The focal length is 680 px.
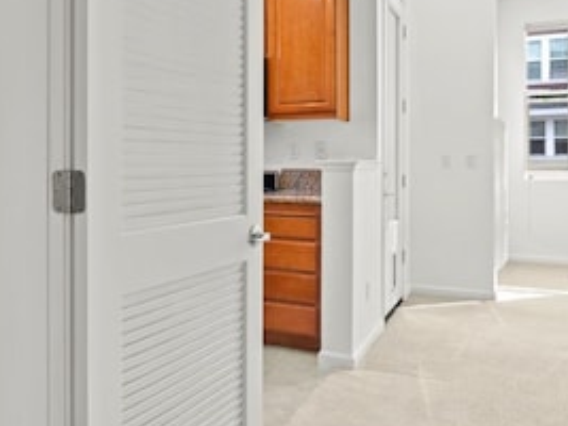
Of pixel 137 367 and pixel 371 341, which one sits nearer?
pixel 137 367

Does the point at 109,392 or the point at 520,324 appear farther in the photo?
the point at 520,324

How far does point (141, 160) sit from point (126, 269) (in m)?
0.24

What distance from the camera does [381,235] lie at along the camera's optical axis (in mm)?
4403

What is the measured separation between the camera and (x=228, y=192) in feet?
6.16

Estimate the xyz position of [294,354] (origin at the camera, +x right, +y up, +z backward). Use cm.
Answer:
(4, -78, -390)

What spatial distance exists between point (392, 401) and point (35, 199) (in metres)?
2.28

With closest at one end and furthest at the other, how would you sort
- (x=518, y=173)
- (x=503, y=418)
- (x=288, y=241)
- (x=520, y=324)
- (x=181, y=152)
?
(x=181, y=152), (x=503, y=418), (x=288, y=241), (x=520, y=324), (x=518, y=173)

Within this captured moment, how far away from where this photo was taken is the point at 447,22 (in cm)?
559

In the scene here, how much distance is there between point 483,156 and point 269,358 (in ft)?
8.76

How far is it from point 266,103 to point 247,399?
265cm

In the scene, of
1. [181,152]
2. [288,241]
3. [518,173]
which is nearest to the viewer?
[181,152]

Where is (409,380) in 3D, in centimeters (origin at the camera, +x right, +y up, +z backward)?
(59, -81, -354)

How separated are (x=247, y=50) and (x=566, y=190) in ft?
20.4

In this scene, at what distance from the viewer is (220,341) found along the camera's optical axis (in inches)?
72.7

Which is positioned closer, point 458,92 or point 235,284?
point 235,284

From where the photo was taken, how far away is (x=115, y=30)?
53.0 inches

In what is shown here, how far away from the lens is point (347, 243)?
3627 millimetres

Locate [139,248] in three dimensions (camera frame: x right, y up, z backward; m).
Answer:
(-0.32, -0.08, -1.45)

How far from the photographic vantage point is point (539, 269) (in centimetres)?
725

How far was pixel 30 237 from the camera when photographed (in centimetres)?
135

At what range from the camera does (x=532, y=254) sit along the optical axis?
763cm

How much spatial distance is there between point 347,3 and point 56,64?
327cm
